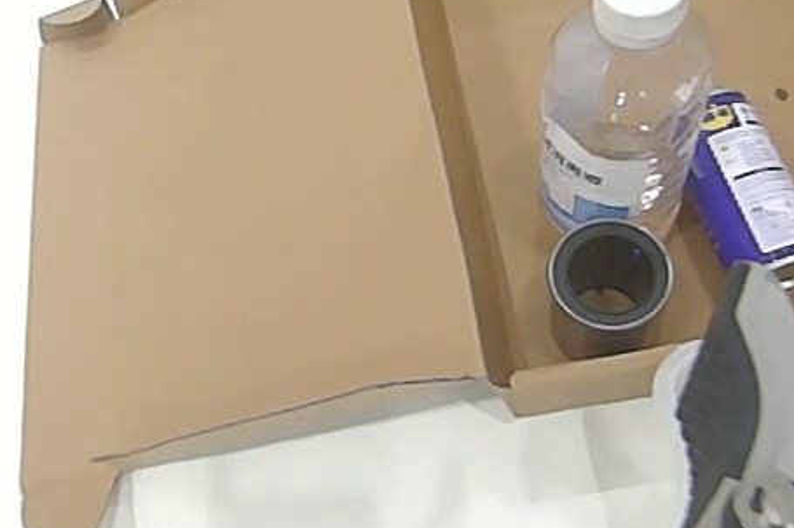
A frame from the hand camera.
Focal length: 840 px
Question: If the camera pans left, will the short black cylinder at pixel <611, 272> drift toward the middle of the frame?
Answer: no

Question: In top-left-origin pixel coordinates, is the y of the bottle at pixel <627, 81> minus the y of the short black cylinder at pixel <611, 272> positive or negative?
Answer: negative

